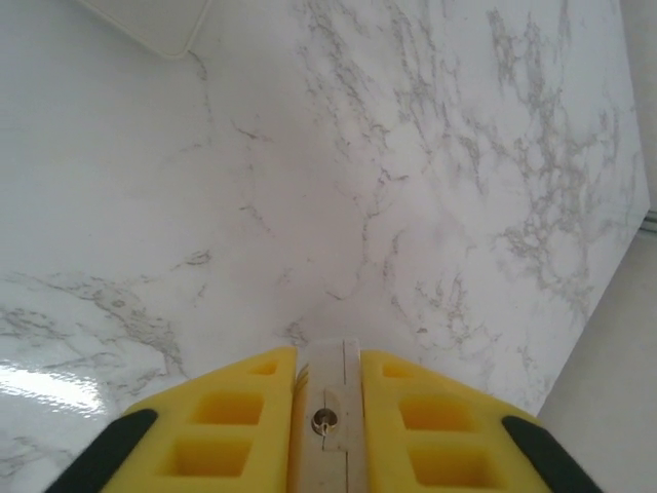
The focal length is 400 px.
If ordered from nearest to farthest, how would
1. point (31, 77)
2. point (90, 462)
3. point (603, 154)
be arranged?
point (90, 462) < point (31, 77) < point (603, 154)

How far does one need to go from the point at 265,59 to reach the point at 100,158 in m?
0.094

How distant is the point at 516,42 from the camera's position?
0.325 metres

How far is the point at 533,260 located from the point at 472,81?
245 millimetres

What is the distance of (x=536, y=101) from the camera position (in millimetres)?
367

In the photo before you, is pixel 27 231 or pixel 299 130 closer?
pixel 27 231

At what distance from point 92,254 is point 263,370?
0.141 metres

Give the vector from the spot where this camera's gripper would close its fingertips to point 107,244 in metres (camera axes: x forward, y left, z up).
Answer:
(0.091, 0.103, 0.030)

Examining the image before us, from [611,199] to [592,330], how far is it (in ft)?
0.861

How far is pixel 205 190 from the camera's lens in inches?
8.12

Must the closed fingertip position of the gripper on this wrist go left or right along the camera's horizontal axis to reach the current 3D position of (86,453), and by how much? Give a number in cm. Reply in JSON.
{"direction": "left", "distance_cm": 3.3}

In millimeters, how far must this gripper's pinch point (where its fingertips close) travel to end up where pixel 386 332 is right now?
246

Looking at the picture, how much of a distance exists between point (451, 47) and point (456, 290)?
0.685 feet

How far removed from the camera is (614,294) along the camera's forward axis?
2.305ft

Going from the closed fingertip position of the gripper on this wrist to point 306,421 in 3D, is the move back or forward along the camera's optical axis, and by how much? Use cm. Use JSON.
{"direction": "back", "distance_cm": 2.5}

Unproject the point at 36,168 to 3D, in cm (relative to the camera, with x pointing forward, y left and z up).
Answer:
(16.1, 11.8, 3.1)

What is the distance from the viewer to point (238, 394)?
0.070 metres

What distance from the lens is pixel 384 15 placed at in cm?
24.0

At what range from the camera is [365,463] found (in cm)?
6.3

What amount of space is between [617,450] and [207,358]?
67.4 cm

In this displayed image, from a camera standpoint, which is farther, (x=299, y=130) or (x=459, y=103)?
(x=459, y=103)

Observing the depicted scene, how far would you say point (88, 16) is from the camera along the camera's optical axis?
0.157 meters

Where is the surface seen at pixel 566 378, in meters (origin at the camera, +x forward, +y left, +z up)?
(0.681, -0.409, -0.229)

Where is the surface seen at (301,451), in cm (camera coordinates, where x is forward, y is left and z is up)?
(6.6, 0.4, -3.4)

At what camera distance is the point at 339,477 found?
0.203 feet

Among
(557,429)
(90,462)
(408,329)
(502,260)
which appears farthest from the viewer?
(557,429)
